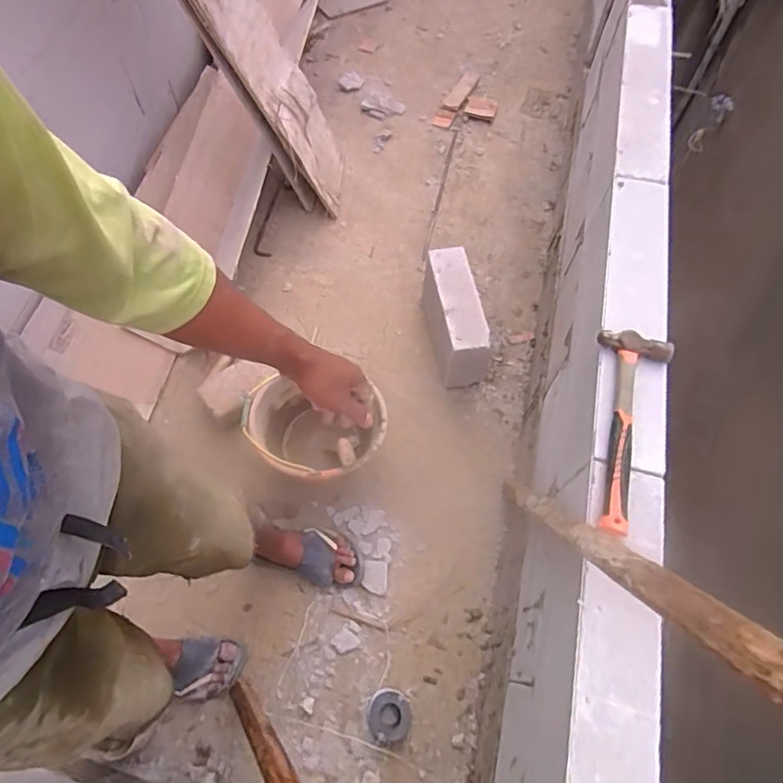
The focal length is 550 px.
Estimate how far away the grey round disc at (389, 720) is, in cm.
112.7
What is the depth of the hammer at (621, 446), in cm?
82.5
